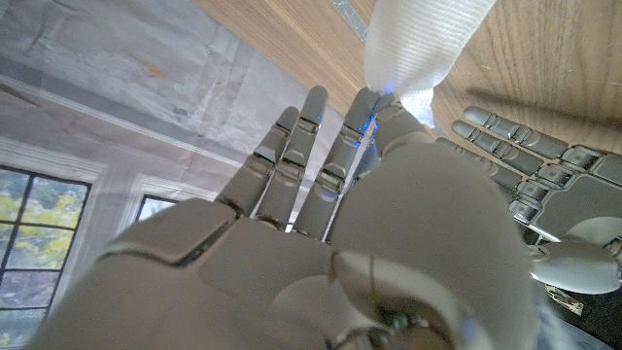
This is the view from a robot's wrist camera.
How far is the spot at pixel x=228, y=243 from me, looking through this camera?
It's about 6.4 centimeters away.
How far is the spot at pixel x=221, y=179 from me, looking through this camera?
It's about 43.2 centimeters away.
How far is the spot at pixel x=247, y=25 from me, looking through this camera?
It's about 33.5 centimeters away.
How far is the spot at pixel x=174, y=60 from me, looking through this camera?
It's about 34.4 centimeters away.
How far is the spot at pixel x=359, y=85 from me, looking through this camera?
It's about 36.6 centimeters away.
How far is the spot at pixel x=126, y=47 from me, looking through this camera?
It's about 30.8 centimeters away.
